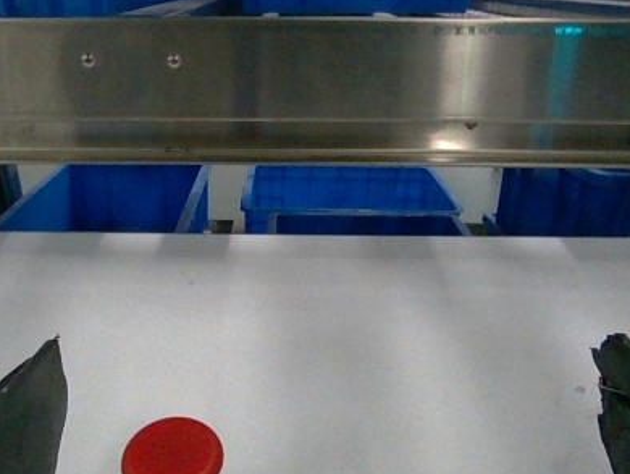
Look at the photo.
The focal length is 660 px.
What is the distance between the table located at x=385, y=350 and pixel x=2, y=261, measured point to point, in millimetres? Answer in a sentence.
A straight line from the table located at x=385, y=350 to pixel x=2, y=261 would be 293 mm long.
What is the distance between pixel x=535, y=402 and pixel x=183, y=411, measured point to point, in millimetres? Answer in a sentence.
A straight line from pixel x=535, y=402 to pixel x=183, y=411 would be 200 mm long.
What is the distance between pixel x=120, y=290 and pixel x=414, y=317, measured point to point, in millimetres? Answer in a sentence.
A straight line from pixel x=120, y=290 to pixel x=414, y=317 would be 205 mm long.
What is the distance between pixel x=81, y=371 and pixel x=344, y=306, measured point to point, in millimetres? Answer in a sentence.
A straight line from pixel x=81, y=371 to pixel x=344, y=306 would be 177 mm long.
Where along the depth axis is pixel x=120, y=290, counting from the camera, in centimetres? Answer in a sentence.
Measured from the camera, pixel x=120, y=290 is 45.4 cm away.
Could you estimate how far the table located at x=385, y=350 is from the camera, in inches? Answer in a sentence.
The camera is separated from the table located at x=385, y=350 by 16.3 in.
